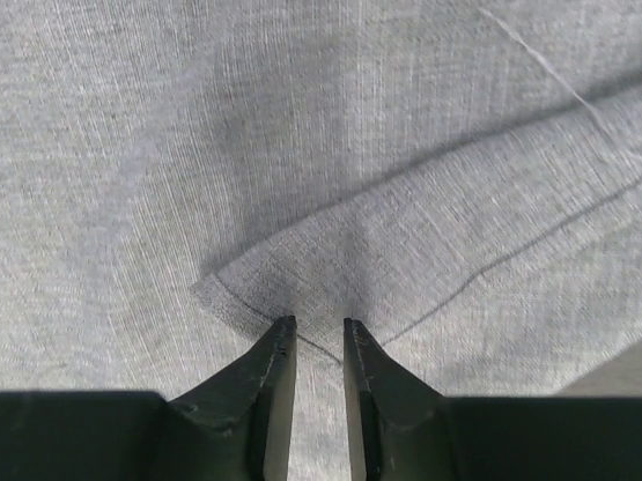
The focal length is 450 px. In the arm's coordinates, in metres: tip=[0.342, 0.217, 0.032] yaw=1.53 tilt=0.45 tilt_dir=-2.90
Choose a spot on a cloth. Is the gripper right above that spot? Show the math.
Cloth: at (457, 174)
Going straight down, the gripper lands at: (324, 309)
Error right in the picture: about 0.041 m
Error up in the picture: about 0.050 m
Picture right, in the arm's axes = (cos(yaw), sin(yaw)) = (cos(1.53), sin(1.53)) = (0.041, 0.999)
Picture up, in the arm's axes = (-sin(yaw), cos(yaw)) = (-0.999, 0.041)
Move = error right * picture right + error up * picture up = 0.041 * (0.041, 0.999) + 0.050 * (-0.999, 0.041) = (-0.048, 0.043) m
New position = tip + move = (0.342, 0.217) + (-0.048, 0.043) = (0.294, 0.260) m
Distance to move = sqrt((-0.048)^2 + 0.043^2) = 0.064 m
Lined up (within 0.02 m)? 0.064 >= 0.02, so no
